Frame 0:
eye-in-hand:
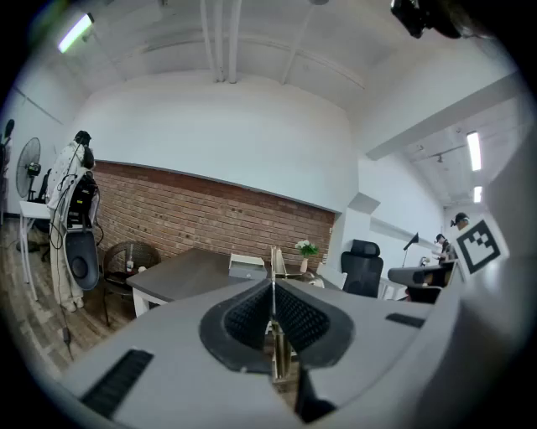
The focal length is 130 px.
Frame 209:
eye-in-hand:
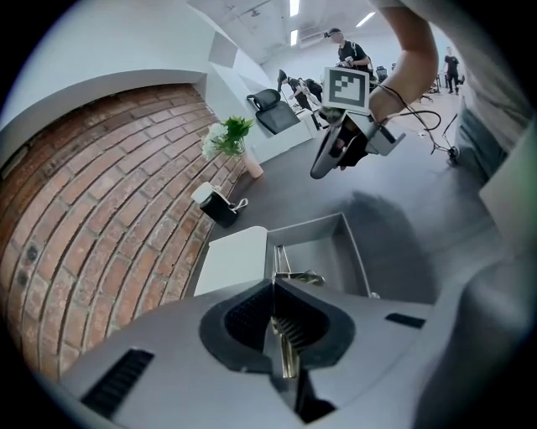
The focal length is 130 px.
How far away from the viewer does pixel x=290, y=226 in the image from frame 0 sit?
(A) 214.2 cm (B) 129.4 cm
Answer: B
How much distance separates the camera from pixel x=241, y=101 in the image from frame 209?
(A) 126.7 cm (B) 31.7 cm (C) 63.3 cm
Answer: C
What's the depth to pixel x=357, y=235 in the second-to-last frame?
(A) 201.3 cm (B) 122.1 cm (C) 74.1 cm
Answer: B
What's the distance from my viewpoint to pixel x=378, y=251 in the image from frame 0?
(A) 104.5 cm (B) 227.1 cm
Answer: A
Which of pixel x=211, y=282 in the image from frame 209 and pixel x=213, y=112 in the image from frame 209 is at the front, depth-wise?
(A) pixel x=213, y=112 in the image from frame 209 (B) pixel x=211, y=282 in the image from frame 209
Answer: B
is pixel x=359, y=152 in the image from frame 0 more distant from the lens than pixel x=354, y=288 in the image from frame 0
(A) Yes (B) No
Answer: A
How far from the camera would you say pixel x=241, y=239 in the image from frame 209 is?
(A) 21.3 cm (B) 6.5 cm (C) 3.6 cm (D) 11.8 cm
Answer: A
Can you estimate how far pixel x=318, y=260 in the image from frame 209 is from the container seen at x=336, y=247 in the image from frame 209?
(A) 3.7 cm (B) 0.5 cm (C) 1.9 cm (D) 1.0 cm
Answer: A
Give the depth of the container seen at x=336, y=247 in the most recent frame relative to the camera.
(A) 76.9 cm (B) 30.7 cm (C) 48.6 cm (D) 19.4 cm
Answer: D
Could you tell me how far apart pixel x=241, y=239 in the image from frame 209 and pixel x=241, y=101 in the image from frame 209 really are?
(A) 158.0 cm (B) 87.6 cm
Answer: B
